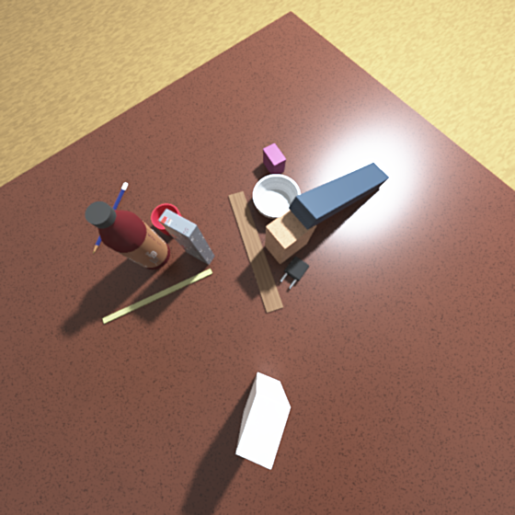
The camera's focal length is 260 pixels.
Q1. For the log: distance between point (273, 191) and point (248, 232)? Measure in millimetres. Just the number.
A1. 96

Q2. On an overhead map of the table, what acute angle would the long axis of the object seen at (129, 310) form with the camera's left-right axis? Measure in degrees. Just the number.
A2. 26

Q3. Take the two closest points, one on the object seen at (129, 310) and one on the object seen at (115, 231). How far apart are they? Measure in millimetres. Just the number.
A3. 42

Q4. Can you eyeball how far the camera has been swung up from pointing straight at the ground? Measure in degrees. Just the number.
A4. 16

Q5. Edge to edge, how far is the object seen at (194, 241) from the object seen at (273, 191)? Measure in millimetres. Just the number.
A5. 112

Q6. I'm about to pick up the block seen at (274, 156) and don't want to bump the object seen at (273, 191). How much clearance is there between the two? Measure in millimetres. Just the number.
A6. 15

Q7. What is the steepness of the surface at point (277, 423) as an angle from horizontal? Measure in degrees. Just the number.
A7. 0

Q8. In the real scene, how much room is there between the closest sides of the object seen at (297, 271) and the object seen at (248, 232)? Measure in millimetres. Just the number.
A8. 10

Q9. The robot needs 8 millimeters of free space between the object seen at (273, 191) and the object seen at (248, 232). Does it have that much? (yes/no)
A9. yes

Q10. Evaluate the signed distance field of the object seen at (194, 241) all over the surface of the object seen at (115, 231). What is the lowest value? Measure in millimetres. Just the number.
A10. 31

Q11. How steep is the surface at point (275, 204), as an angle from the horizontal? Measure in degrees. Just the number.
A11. 0

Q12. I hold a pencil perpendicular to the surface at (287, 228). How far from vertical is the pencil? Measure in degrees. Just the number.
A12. 0

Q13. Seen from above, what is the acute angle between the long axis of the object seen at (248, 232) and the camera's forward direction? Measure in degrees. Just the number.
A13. 17

